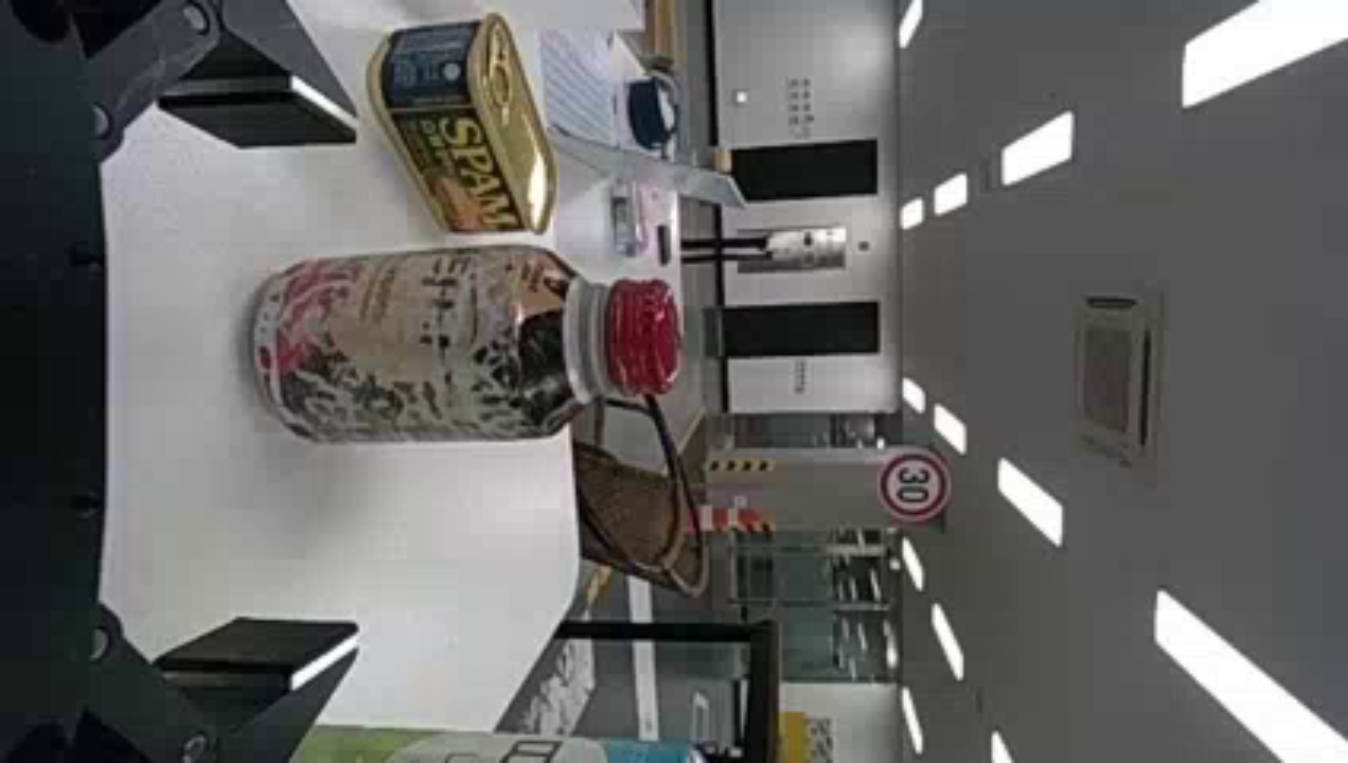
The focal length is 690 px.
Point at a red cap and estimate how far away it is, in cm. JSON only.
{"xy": [643, 329], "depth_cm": 21.2}
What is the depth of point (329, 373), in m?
0.209
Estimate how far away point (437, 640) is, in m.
0.340
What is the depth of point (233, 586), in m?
0.213
